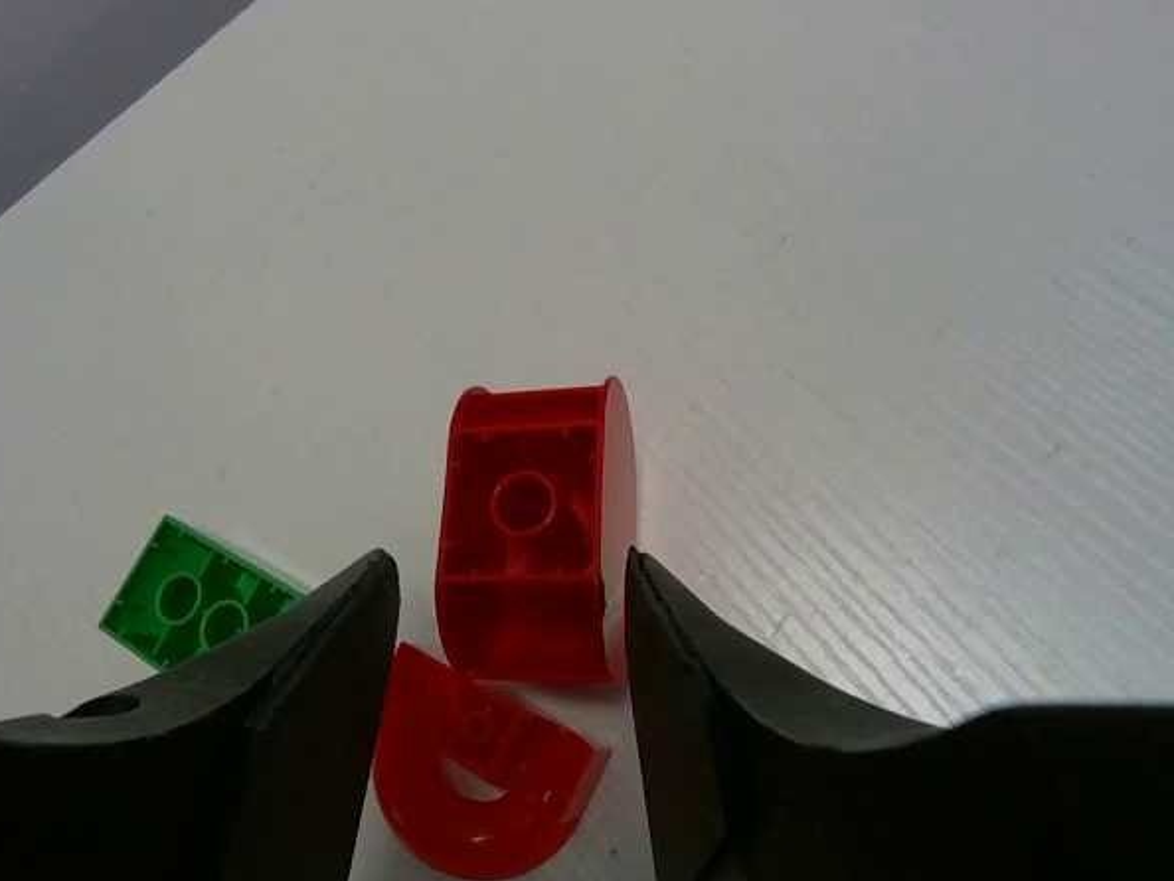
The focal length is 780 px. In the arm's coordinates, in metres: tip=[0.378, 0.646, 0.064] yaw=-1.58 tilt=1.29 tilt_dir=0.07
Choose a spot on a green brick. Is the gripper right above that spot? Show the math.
Green brick: pixel (192, 593)
Where the gripper would land: (509, 571)
Error right in the image ~ -0.084 m
Error up in the image ~ 0.004 m
Image right, in the arm's axes = (cos(yaw), sin(yaw)) = (cos(-1.58), sin(-1.58)) = (-0.009, -1.000)
Image up, in the arm's axes = (-sin(yaw), cos(yaw)) = (1.000, -0.009)
Move = error right * image right + error up * image up = -0.084 * (-0.009, -1.000) + 0.004 * (1.000, -0.009) = (0.005, 0.084) m
Goal = tip + move = (0.378, 0.646) + (0.005, 0.084) = (0.383, 0.730) m
Distance to move = sqrt(0.005**2 + 0.084**2) = 0.084 m
Lined up (within 0.02 m)? 0.084 >= 0.02, so no
